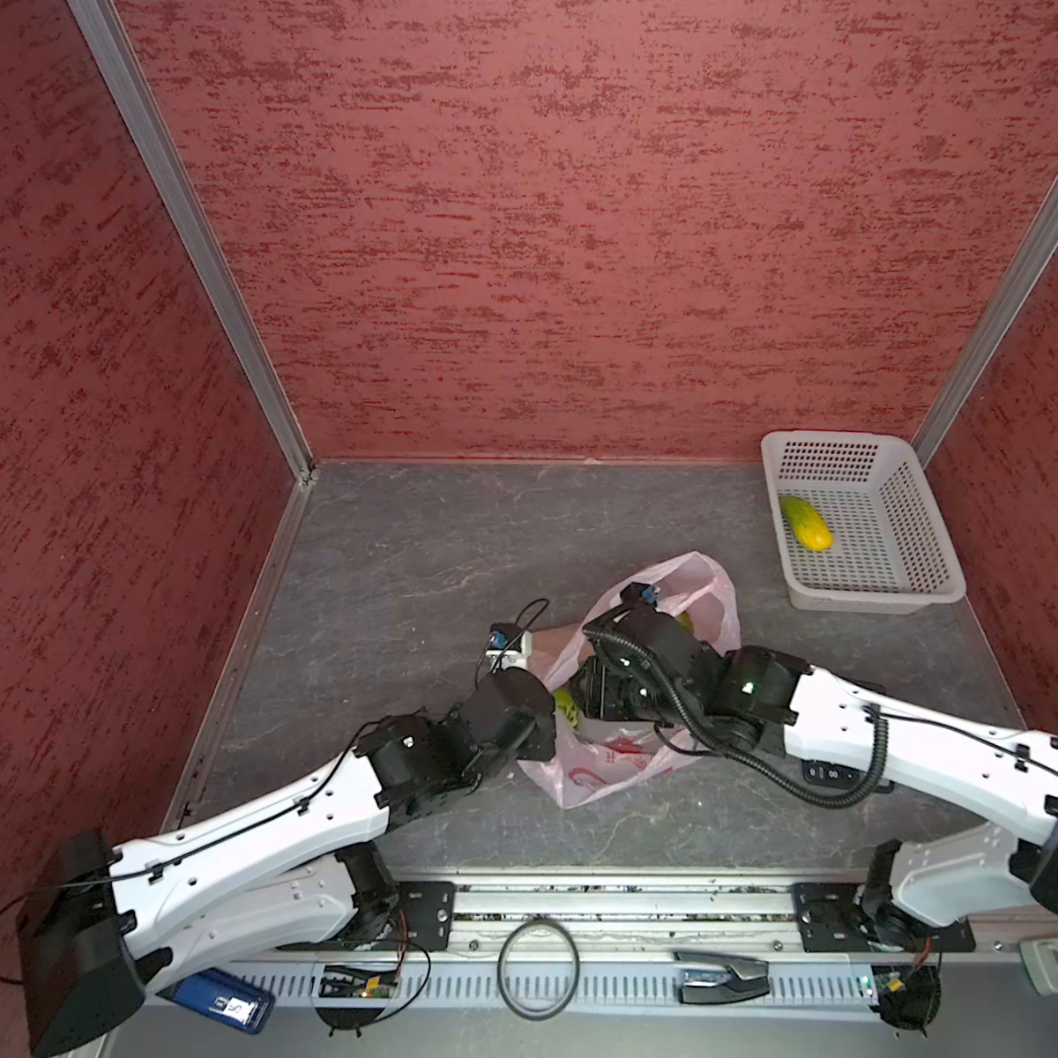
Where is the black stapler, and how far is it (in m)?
(704, 978), 0.697 m
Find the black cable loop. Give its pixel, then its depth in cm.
(520, 926), 73.6 cm
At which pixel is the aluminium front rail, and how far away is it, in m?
(569, 939), 0.731 m
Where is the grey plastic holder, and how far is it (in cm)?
(1056, 964), 69.7 cm
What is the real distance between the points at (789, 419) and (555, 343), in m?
0.463
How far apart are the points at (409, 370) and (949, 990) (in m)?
1.129
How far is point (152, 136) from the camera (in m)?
0.805
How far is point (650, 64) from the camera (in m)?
0.755
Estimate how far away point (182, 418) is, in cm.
90.0
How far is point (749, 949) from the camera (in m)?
0.745
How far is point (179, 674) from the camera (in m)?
0.898
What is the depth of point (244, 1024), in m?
0.664
